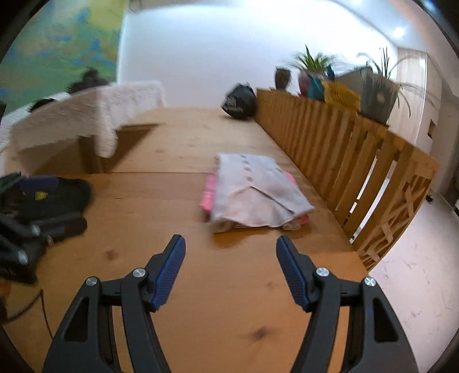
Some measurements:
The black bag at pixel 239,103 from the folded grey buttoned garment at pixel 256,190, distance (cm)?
About 99.6 centimetres apart.
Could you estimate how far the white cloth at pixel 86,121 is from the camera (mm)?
Roughly 394 millimetres from the viewpoint.
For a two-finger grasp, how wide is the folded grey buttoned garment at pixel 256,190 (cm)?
That'd be about 25.5 centimetres.
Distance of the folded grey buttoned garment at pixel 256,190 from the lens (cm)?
Estimated at 43.2 centimetres.
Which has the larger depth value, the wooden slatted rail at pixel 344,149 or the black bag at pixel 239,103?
My answer is the black bag.
